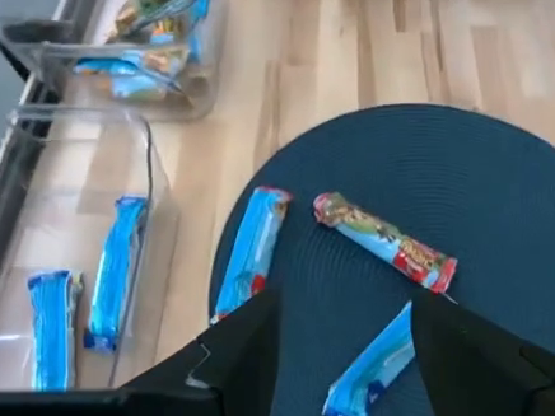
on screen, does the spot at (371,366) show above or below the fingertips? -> In the photo, the spot at (371,366) is below the fingertips.
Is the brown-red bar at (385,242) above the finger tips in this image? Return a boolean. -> True.
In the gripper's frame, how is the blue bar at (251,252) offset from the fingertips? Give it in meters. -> Using the gripper's own axes, the move from the fingertips to the blue bar at (251,252) is 0.058 m to the left, 0.074 m down and 0.214 m forward.
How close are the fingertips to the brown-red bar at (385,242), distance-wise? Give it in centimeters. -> Approximately 23.7 cm.
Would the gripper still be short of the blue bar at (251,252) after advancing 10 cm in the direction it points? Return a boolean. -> True
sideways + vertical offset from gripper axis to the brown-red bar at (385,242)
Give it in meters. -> Go 0.052 m to the right and 0.068 m down.
